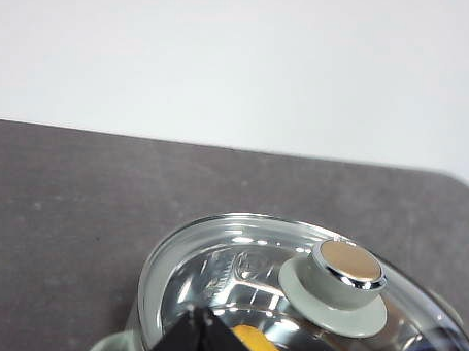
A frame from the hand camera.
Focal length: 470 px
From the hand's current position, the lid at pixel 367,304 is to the right.
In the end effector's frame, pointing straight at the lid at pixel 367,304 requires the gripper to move down.
